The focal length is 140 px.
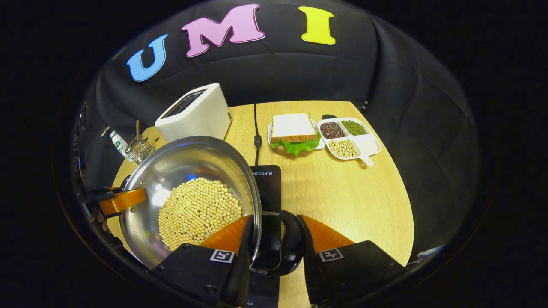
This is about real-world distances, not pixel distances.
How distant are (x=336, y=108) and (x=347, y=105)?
67mm

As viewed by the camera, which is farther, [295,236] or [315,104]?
[315,104]

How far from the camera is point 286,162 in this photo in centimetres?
30.5

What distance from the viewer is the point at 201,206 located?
0.183 meters

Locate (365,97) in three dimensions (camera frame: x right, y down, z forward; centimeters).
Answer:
(53.6, -39.8, 59.5)

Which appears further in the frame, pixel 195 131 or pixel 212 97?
pixel 212 97

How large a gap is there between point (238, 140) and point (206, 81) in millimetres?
445

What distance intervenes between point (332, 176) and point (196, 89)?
47.4cm

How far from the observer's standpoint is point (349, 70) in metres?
0.468

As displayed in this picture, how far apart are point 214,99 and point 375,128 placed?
0.860 metres

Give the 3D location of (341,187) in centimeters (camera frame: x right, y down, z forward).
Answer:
(13.5, 6.9, 24.5)

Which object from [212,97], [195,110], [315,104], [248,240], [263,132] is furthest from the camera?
[315,104]

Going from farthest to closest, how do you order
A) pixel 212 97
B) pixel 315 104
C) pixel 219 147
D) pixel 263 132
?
pixel 315 104
pixel 263 132
pixel 212 97
pixel 219 147

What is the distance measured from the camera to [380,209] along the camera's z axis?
194 mm

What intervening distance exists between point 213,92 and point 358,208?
0.461m

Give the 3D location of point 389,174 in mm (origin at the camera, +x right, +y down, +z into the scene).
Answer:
(279, 47, 240)

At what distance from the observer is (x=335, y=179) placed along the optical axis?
0.259 m

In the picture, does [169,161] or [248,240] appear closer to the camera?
[248,240]

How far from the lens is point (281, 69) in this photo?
494 mm

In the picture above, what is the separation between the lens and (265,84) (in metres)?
0.555

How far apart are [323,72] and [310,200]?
622mm

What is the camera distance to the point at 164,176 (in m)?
0.202

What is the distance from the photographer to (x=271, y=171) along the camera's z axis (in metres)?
0.237
